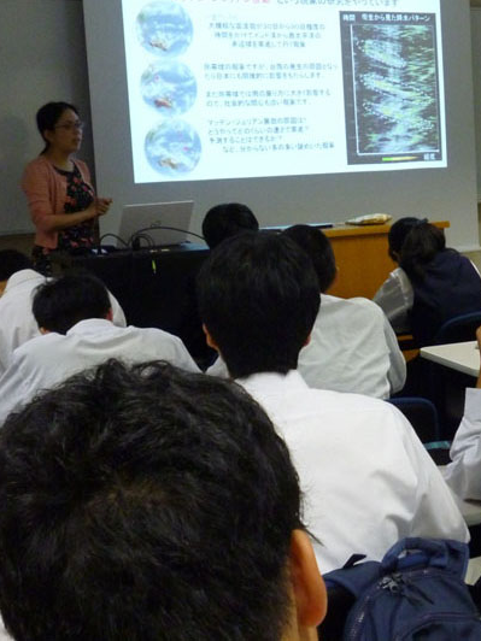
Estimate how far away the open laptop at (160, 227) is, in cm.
490.6
